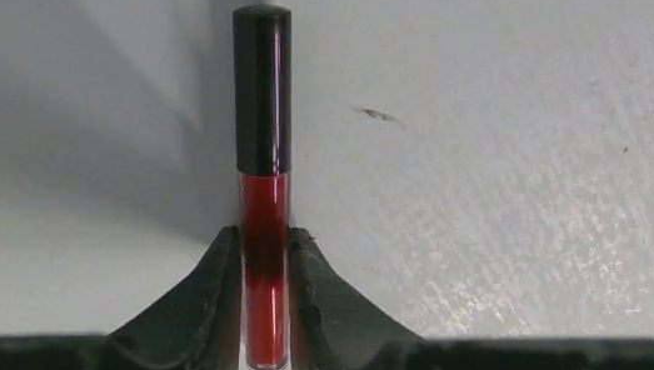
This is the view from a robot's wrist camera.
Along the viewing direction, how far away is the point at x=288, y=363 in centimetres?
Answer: 17.3
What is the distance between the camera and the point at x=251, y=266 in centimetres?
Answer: 14.3
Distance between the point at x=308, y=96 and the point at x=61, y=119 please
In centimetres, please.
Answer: 6.2
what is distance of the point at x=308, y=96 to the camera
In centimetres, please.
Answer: 13.6
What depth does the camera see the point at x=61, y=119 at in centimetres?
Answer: 12.6
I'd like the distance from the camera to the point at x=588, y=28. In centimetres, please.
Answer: 14.3
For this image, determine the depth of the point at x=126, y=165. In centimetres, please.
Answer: 13.5
